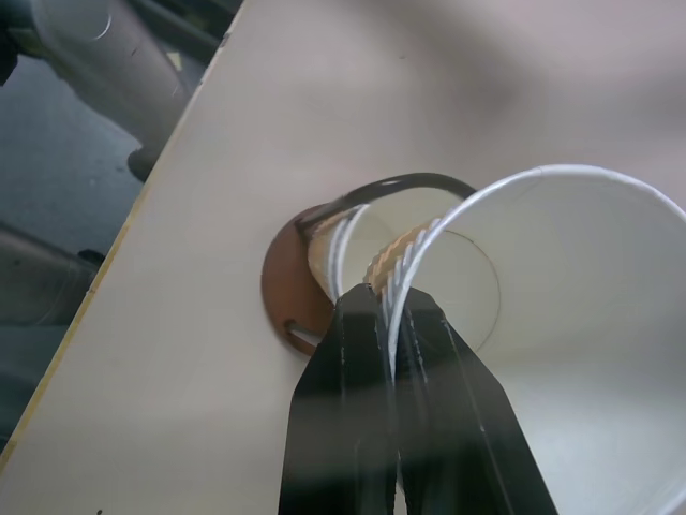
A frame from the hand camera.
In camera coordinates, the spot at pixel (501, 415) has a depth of 61 millimetres.
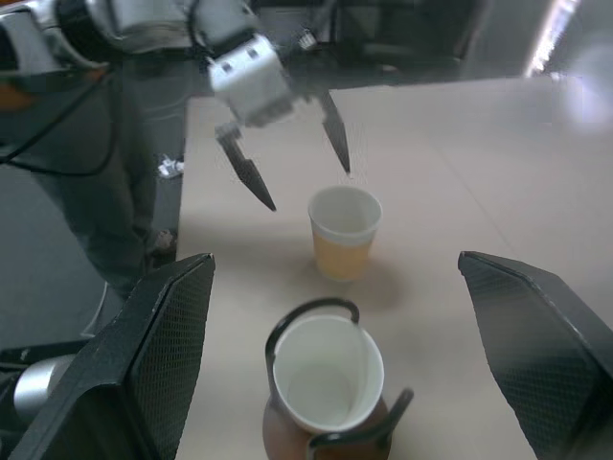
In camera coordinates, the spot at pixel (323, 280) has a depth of 407 millimetres.
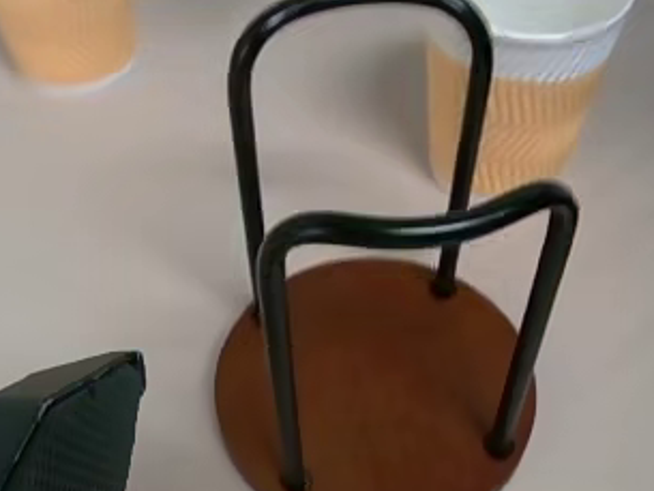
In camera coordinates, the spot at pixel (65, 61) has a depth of 376 millimetres.
